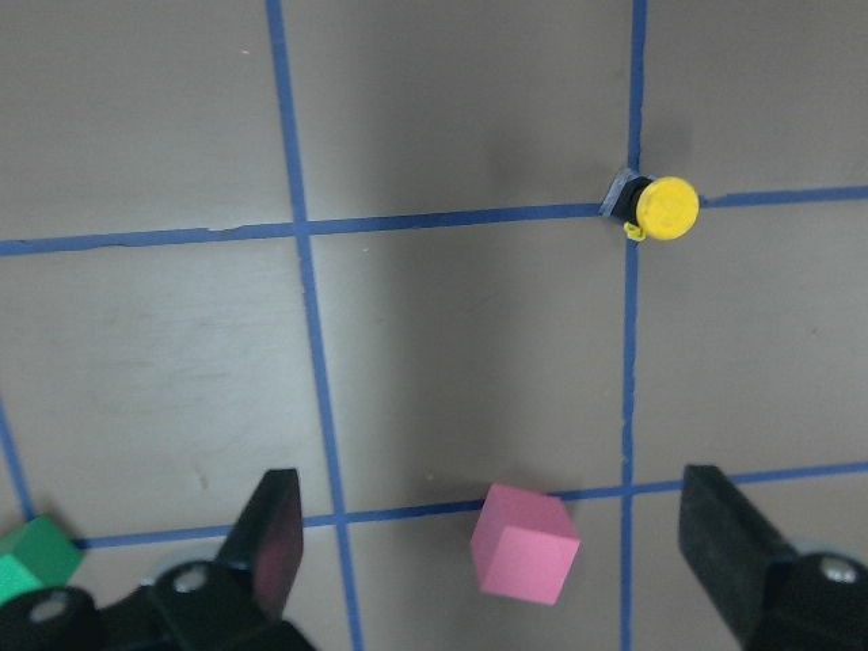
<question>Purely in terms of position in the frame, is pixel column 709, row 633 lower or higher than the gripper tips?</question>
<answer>lower</answer>
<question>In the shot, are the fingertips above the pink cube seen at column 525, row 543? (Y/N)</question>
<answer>Y</answer>
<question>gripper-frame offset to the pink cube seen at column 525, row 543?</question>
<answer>right by 42 millimetres, down by 182 millimetres, forward by 274 millimetres</answer>
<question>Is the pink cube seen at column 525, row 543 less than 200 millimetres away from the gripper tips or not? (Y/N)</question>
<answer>N</answer>
